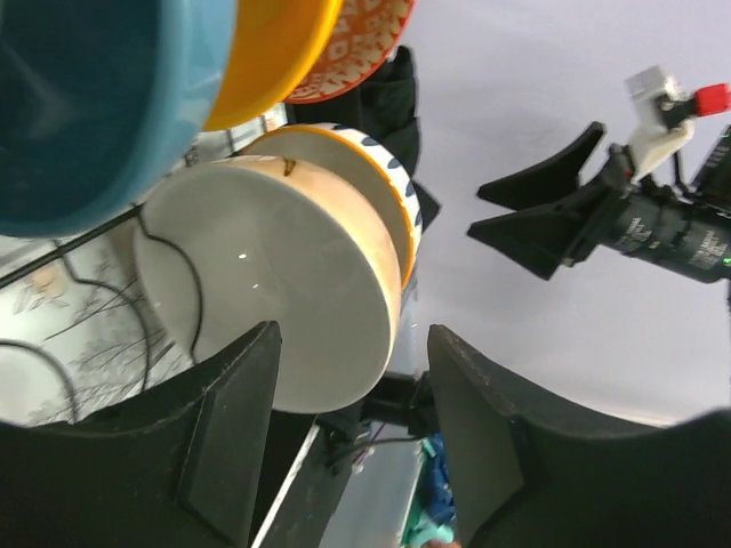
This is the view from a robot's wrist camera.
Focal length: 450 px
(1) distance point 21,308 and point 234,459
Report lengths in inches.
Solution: 4.5 inches
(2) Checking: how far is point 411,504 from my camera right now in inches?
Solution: 42.1 inches
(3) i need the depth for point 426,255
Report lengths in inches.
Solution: 29.8 inches
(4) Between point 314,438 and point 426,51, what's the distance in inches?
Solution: 19.8 inches
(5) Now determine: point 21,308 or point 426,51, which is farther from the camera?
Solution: point 426,51
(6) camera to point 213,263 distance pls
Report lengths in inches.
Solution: 7.6 inches
